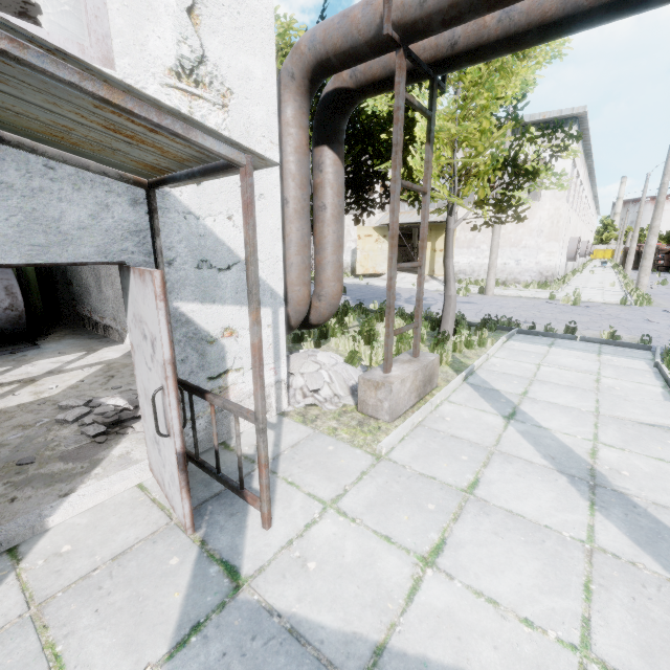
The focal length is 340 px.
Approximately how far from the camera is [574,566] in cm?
263

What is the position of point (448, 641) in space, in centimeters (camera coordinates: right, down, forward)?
(72, 195, 213)

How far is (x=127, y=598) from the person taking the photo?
2389mm

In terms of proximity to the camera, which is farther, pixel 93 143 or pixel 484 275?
pixel 484 275

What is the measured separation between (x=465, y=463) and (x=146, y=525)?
335cm

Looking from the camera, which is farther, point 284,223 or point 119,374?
point 119,374

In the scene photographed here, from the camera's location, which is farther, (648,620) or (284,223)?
(284,223)

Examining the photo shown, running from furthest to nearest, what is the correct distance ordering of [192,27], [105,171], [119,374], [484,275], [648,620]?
1. [484,275]
2. [119,374]
3. [192,27]
4. [105,171]
5. [648,620]

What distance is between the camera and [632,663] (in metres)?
2.02

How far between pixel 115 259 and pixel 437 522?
3803 mm

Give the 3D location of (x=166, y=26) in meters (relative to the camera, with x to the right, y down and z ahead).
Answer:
(-1.56, -2.86, 3.11)

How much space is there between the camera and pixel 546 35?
12.7 ft

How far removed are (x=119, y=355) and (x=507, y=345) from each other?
9.35 m

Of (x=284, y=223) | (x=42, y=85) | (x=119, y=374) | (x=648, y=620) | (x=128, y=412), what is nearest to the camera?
(x=42, y=85)

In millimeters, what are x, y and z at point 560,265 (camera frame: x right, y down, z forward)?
(16762, -5173, 24891)

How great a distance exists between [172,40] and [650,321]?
15203 millimetres

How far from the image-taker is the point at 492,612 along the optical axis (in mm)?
2299

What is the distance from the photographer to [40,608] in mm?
2316

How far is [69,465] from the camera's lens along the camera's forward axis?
369cm

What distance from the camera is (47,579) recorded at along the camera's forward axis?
2521 millimetres

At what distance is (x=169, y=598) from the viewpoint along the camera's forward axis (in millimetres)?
2389

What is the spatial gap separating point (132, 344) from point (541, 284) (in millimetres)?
22377

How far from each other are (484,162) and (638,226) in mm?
33753
